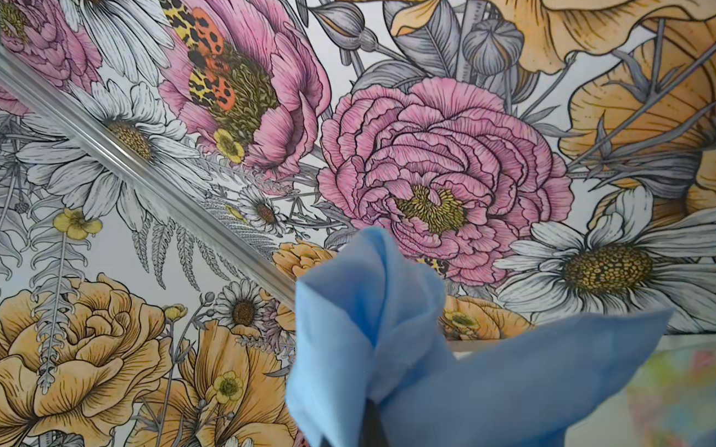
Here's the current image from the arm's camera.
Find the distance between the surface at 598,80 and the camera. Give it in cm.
~31.8 centimetres
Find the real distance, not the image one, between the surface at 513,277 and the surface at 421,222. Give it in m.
~0.158 metres
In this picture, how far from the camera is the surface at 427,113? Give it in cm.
~41.1 centimetres
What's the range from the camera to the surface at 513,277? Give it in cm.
~55.7 centimetres
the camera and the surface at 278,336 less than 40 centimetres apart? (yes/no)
no
